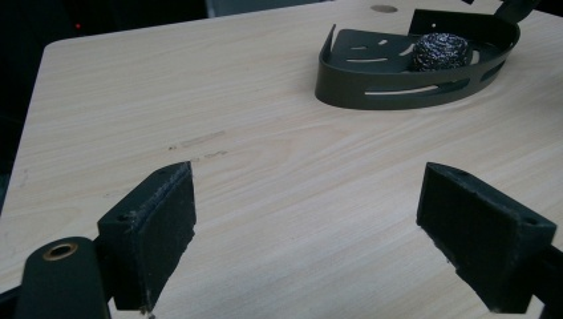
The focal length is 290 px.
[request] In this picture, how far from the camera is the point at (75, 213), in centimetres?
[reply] The depth is 20.2 cm.
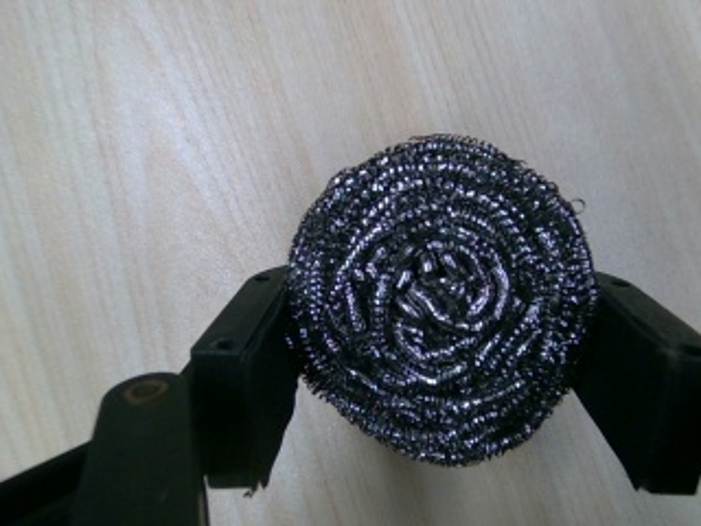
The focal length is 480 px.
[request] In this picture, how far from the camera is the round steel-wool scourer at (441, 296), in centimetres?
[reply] The depth is 6.9 cm.
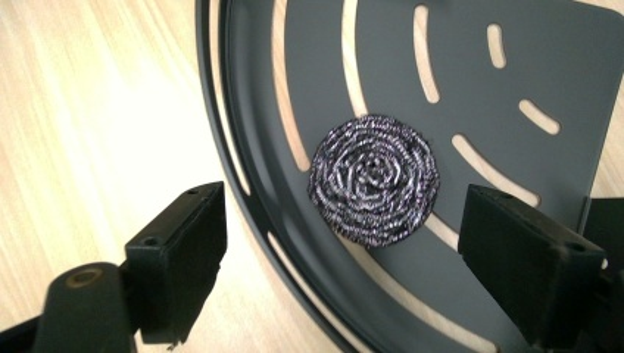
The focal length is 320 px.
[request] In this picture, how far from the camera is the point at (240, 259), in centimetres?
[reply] The depth is 17.8 cm.
